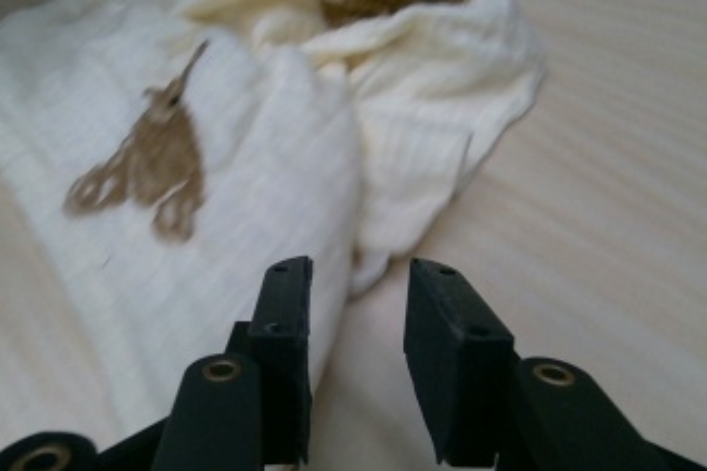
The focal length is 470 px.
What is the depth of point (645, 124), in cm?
18.2
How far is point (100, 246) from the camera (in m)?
0.17
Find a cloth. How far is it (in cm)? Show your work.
Location: (352, 116)
Opposite edges: (37, 231), (532, 94)
Apparent size = √((532 − 37)² + (231 − 94)²) = 514 px
Actual size ≈ 20.3 cm
Depth = focal length × actual size / apparent size = 470 × 20.3 / 514 = 18.6 cm
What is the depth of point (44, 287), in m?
0.16
